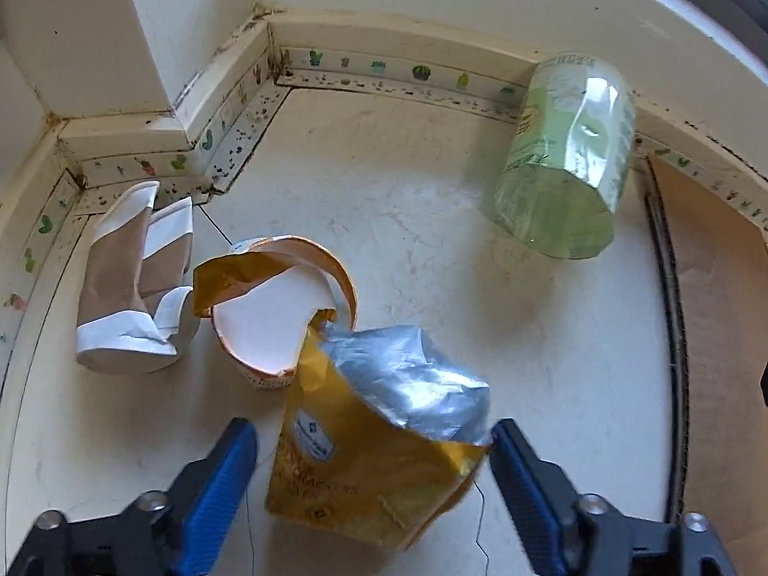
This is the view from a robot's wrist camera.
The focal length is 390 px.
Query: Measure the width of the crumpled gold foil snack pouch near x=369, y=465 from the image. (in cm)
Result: It measures about 5.0 centimetres.
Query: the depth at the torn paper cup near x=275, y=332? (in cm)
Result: It's 12.7 centimetres away.
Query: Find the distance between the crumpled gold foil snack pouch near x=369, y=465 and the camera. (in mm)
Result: Close to 86 millimetres.
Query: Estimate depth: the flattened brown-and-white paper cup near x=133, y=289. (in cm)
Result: About 11.0 centimetres.
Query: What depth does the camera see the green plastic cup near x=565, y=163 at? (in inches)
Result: Its depth is about 4.8 inches.
